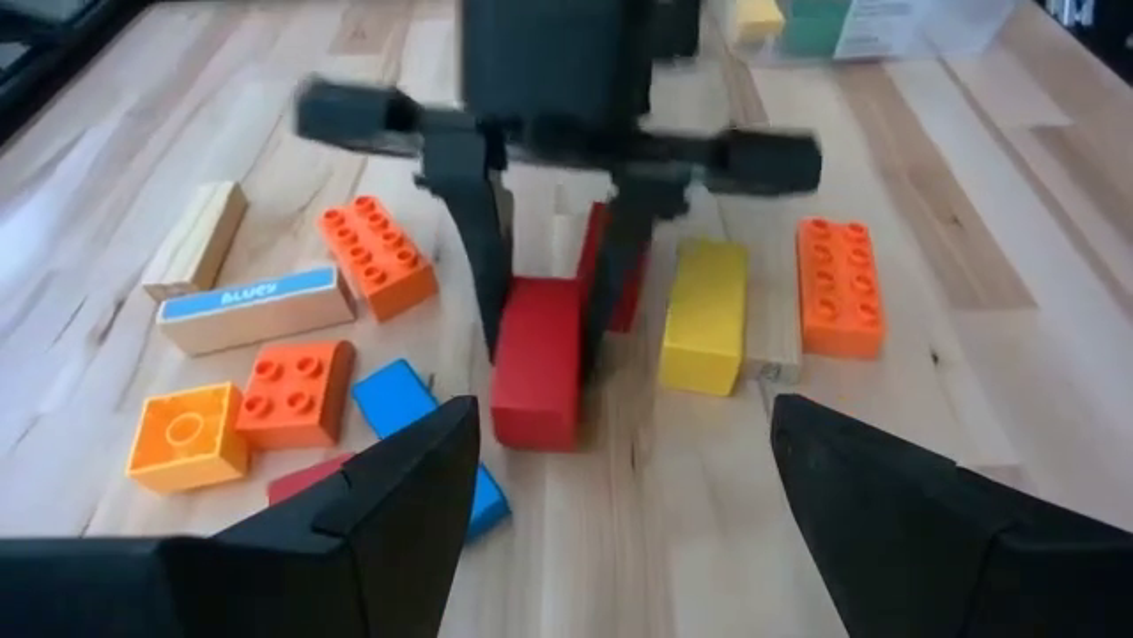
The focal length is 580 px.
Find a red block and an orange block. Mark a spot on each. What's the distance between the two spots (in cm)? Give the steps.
Red block: at (540, 326), depth: about 21.4 cm
Orange block: at (840, 289), depth: about 24.1 cm
Gap across the image: about 12.5 cm
Depth gap = 24.1 - 21.4 = 2.7 cm
Straight-line distance = sqrt(gap across the image^2 + depth gap^2) = sqrt(12.5^2 + 2.7^2) = 12.8 cm
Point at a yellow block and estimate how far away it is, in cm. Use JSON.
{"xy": [701, 346], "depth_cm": 21.4}
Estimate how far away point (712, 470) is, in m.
0.215
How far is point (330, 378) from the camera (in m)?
0.228
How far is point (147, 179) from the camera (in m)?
0.338
